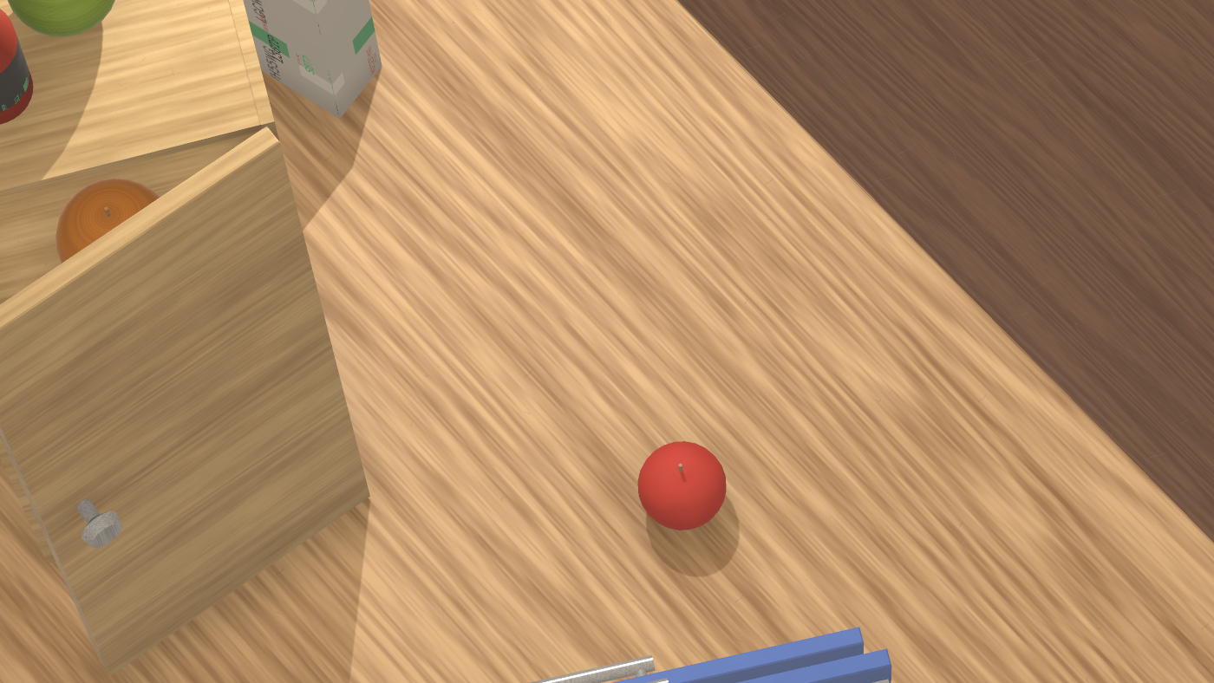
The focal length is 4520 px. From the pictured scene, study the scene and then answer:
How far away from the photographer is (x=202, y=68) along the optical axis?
2737 mm

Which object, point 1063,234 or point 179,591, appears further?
point 1063,234

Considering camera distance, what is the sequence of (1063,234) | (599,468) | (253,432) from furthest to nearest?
(1063,234), (599,468), (253,432)

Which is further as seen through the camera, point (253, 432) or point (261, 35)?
point (261, 35)

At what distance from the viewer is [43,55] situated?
2.745m

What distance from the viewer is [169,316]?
2.806 m

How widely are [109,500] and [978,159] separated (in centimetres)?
135.1

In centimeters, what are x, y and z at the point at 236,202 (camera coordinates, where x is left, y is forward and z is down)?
(22.5, 274.1, -8.4)

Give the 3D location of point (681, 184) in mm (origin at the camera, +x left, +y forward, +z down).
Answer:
(-55, 3336, -116)

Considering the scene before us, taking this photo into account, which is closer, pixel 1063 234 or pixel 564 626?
pixel 564 626

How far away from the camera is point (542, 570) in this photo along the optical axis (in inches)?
126.73

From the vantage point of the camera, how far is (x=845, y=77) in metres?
4.148

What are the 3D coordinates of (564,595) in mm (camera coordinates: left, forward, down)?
(31, 3211, 180)

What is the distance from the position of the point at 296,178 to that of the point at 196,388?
1.526 feet

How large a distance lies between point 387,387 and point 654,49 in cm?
33.4

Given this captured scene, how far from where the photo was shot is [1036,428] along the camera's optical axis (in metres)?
3.245

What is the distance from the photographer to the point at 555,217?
10.923ft

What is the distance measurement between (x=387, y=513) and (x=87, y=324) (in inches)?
21.31

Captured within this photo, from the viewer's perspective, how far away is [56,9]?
2.702 m

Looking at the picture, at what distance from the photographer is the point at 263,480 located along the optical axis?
309.9 cm

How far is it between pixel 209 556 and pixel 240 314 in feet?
1.062

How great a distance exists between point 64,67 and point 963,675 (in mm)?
827

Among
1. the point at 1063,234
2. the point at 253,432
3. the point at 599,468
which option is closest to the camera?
the point at 253,432
